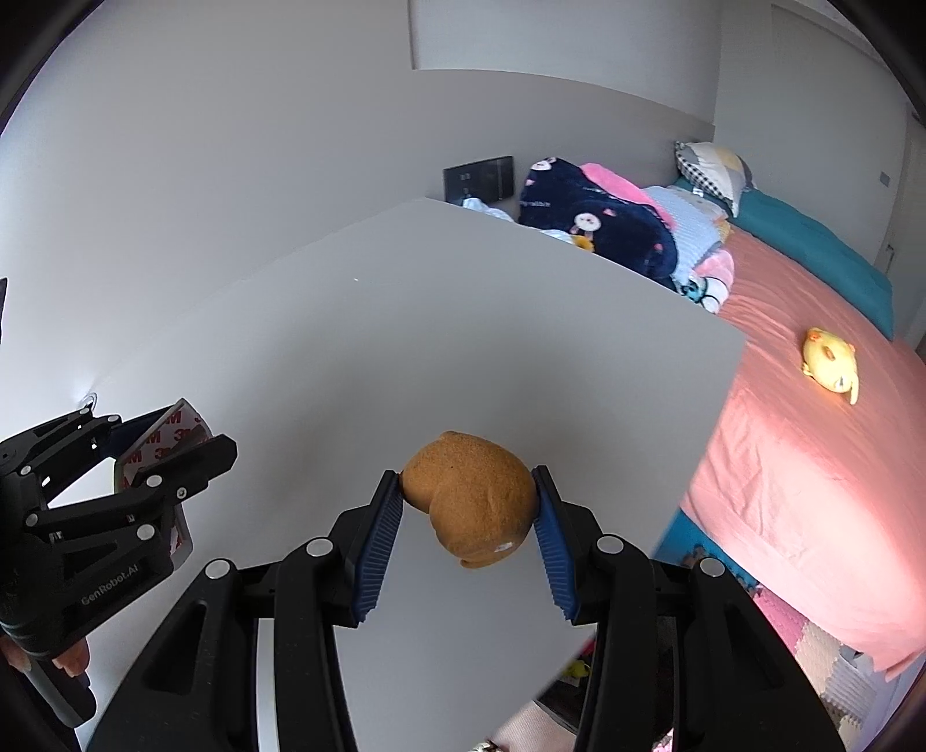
Question: Check whether the width of the small brown plush toy is under 2 cm. Yes or no?
Answer: No

Question: depth from camera for the small brown plush toy
[centimetres] Reply in plain English.
Answer: From where the picture was taken, the small brown plush toy is about 9.7 cm away.

